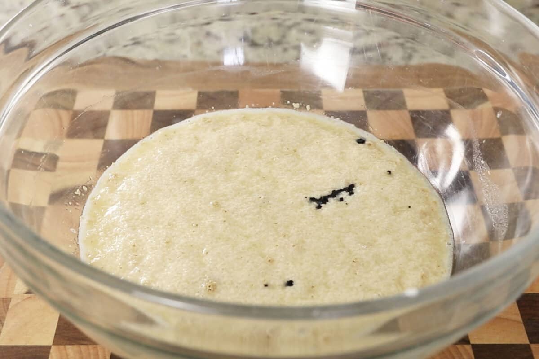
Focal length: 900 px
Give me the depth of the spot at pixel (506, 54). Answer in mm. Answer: Approx. 408mm.
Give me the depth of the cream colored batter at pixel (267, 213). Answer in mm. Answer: Approx. 398mm.
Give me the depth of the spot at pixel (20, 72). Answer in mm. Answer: Approx. 397mm.
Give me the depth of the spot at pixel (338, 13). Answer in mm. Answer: Approx. 452mm.
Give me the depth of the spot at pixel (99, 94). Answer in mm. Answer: Approx. 441mm.
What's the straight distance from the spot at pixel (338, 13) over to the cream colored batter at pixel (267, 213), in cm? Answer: Approx. 11.8cm.
